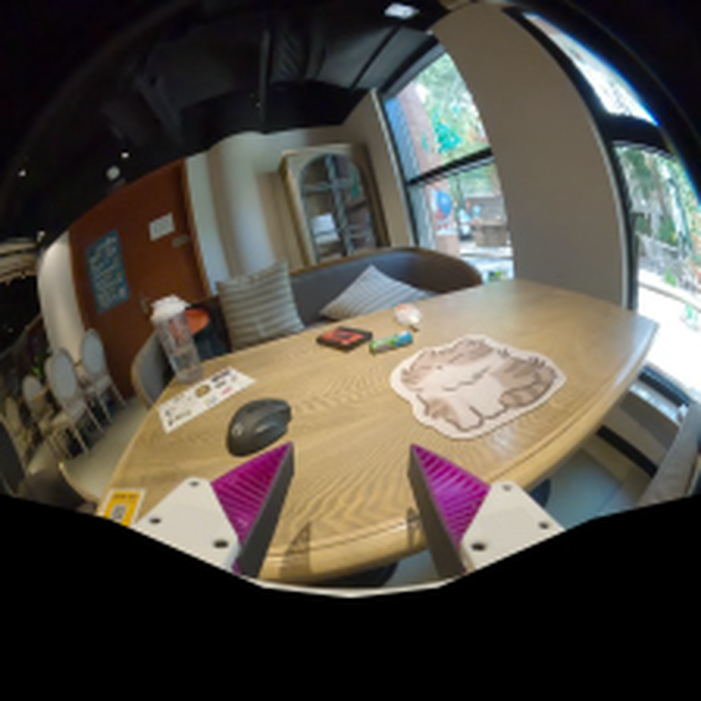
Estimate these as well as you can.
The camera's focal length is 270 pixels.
distant one of point (505,242), point (233,264): point (233,264)
round wooden table pixel: (345,439)
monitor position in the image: not in this picture
distant one of point (567,392), the cabinet at (330,208): the cabinet at (330,208)
point (286,370) observed depth: 563 millimetres
the white paper sheet at (201,395) camera range: 529 millimetres
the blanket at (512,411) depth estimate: no blanket in this image
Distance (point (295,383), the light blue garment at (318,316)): not in the image
